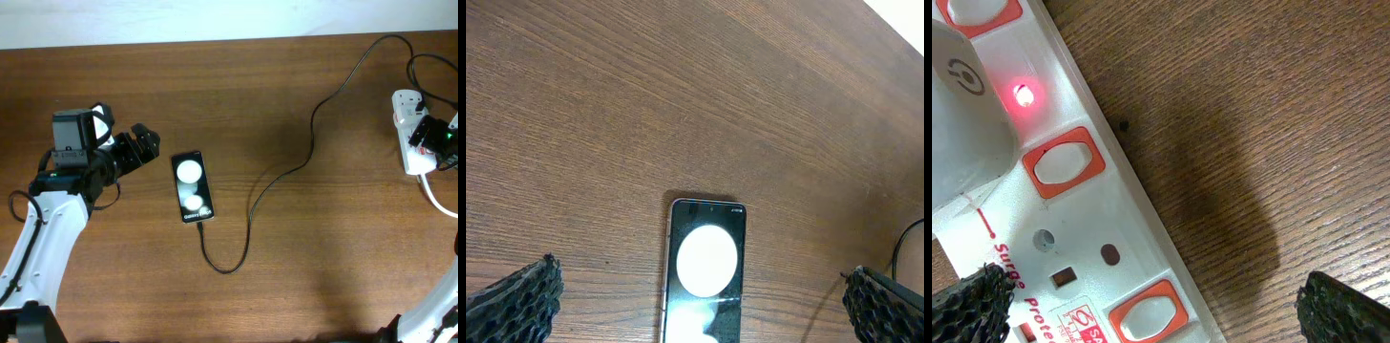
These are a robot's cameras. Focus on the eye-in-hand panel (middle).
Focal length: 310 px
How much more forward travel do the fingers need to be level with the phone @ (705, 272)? 4.5in more.
